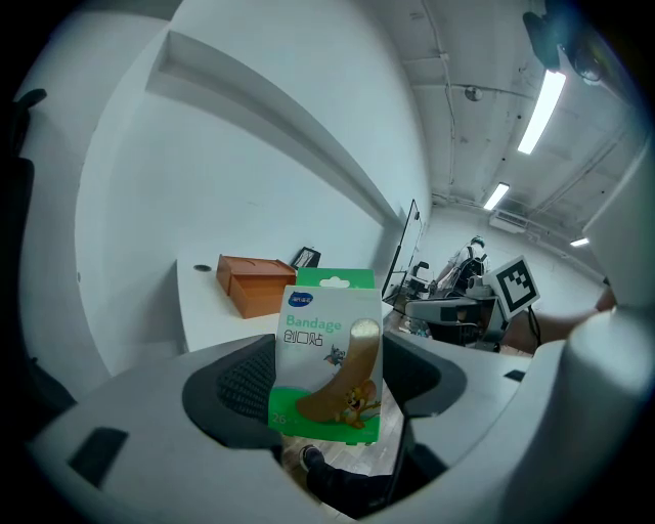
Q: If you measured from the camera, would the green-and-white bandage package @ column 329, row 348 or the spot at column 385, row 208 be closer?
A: Between the spot at column 385, row 208 and the green-and-white bandage package @ column 329, row 348, the nearer to the camera turns out to be the green-and-white bandage package @ column 329, row 348.
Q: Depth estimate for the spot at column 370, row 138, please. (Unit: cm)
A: From the viewpoint of this photo, the spot at column 370, row 138 is 95.5 cm away.
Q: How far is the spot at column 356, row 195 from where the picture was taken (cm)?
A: From the viewpoint of this photo, the spot at column 356, row 195 is 132.5 cm away.
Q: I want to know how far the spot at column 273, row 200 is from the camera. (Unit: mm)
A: The estimated depth of the spot at column 273, row 200 from the camera is 759 mm.
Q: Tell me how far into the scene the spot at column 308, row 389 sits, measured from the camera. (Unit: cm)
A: From the viewpoint of this photo, the spot at column 308, row 389 is 8.0 cm away.
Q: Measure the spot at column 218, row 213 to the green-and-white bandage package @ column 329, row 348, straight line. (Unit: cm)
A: Measured point to point, the spot at column 218, row 213 and the green-and-white bandage package @ column 329, row 348 are 73.1 cm apart.
